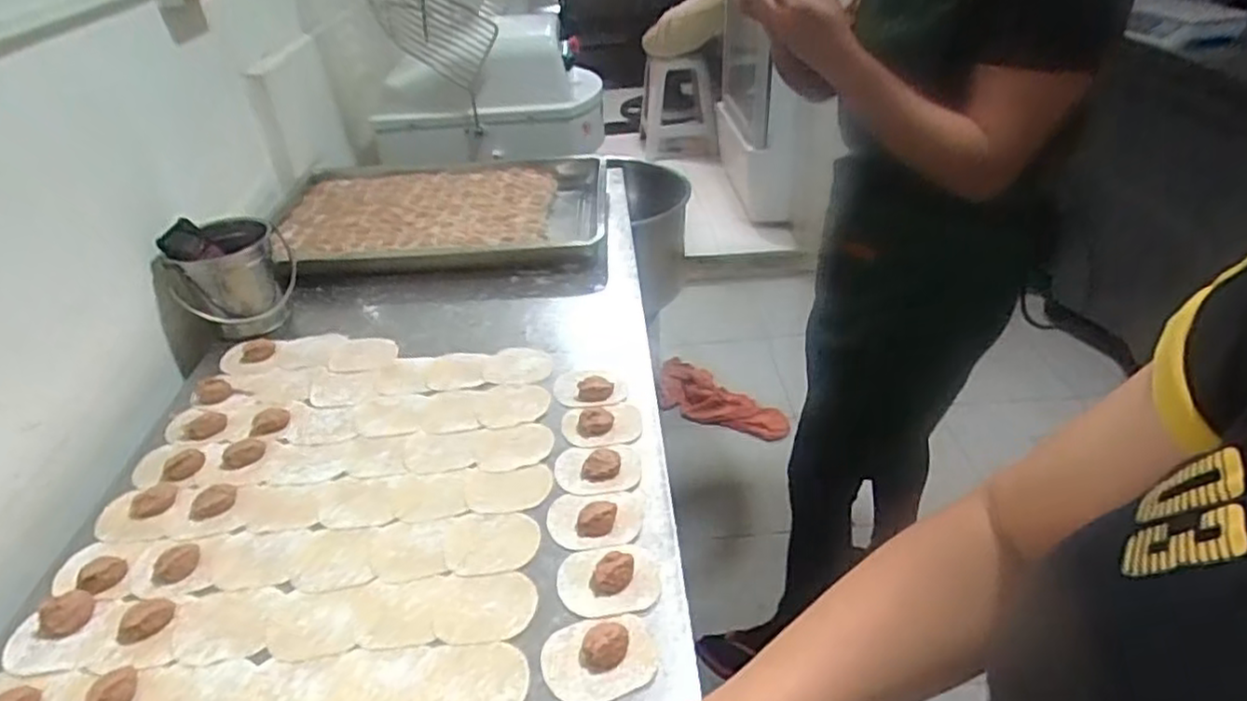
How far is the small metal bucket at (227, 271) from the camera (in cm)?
101.4
